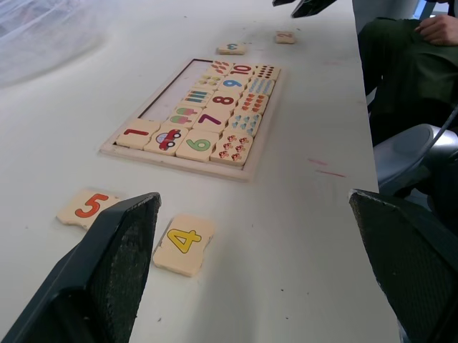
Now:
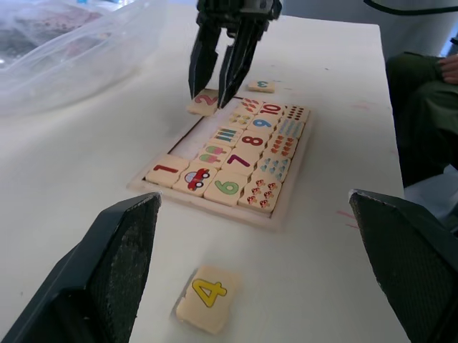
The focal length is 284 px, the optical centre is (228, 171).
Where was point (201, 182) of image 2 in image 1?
[172, 142]
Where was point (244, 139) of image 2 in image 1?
[215, 99]
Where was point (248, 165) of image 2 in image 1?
[219, 123]
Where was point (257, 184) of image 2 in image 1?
[228, 139]
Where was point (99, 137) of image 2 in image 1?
[65, 107]
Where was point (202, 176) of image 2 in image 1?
[174, 137]
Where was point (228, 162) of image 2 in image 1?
[199, 122]
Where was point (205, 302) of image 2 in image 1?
[180, 249]
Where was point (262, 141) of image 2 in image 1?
[233, 100]
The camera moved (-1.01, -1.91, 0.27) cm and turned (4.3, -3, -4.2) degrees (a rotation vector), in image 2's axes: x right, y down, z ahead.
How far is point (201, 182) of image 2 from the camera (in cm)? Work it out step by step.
Same point in image 1: (172, 142)
Lens distortion: small
With the camera's turn undone = (172, 142) rotated by (-4.3, 3, 4.2) degrees = (189, 160)
Shift in y = 160 - 182 = -22 px
Pixels from centre = 160 - 171 = -11 px
Depth = (focal length * move down - pixels from centre * move ahead) / shift = (284 * (-1.91) - (-11) * 0.27) / (-22) = (-542.44 - (-2.97)) / (-22) = -539.47 / (-22) = 24.5 cm
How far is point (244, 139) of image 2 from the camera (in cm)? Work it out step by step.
Same point in image 1: (215, 99)
Lens distortion: small
With the camera's turn undone = (215, 99) rotated by (-4.3, 3, 4.2) degrees = (234, 121)
Shift in y = 121 - 139 = -18 px
Pixels from centre = 121 - 171 = -50 px
Depth = (focal length * move down - pixels from centre * move ahead) / shift = (284 * (-1.91) - (-50) * 0.27) / (-18) = (-542.44 - (-13.5)) / (-18) = -528.94 / (-18) = 29.4 cm
